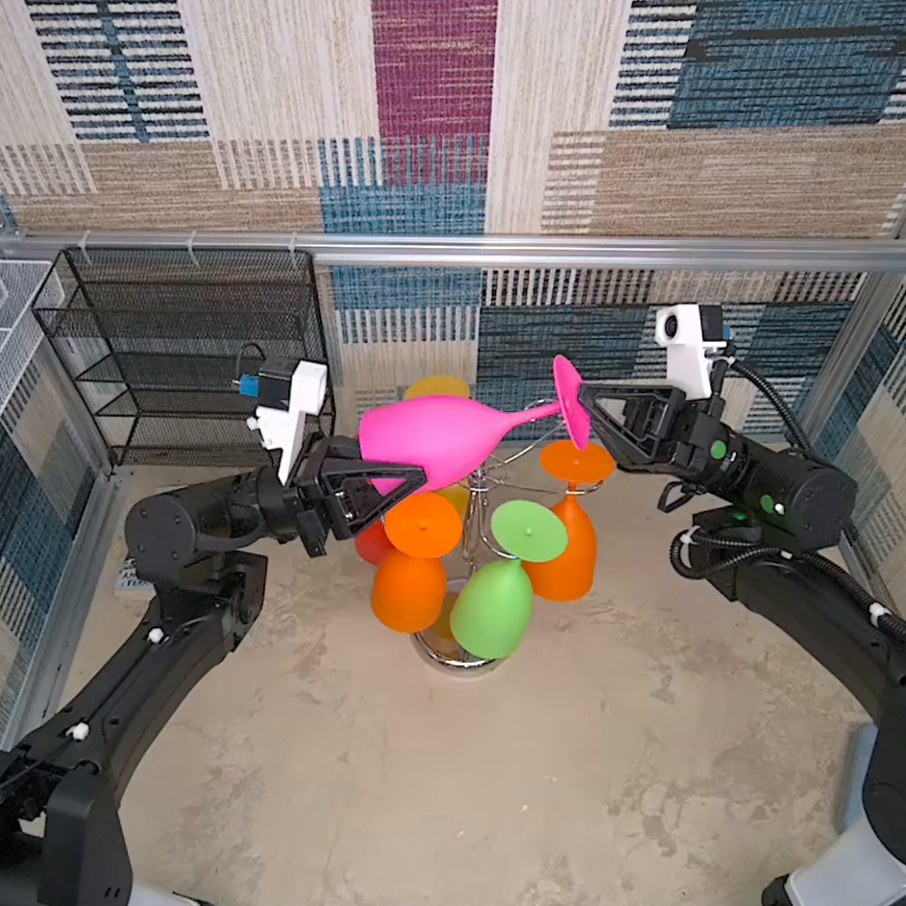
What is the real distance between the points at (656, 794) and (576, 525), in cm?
34.8
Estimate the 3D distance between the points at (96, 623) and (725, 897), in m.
0.871
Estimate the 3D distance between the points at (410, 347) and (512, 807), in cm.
67.5
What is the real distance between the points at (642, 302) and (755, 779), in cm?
67.0
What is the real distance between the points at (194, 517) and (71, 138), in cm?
61.8
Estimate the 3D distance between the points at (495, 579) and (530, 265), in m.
0.508
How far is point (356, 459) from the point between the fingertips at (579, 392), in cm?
18.8
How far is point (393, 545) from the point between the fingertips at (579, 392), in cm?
22.0
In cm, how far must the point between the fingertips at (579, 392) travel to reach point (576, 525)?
23.3
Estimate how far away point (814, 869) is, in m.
0.628
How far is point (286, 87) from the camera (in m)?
0.826
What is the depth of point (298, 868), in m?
0.818
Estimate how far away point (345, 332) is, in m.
1.106
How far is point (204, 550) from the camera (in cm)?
54.5
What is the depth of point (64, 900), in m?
0.423
